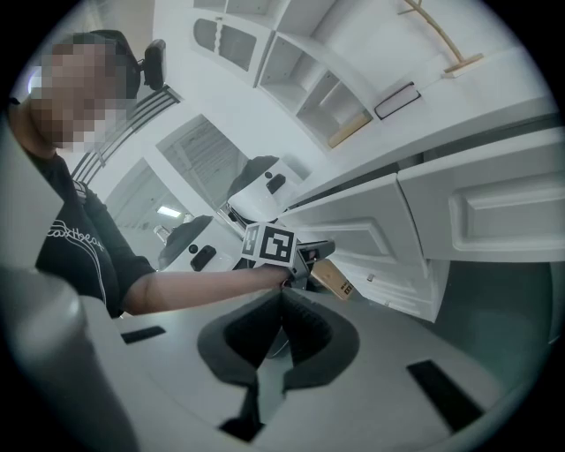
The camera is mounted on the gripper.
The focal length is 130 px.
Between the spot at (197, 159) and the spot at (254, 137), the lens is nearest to the spot at (254, 137).
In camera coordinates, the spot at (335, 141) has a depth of 52 centimeters.
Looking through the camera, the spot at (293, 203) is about 39 centimeters away.
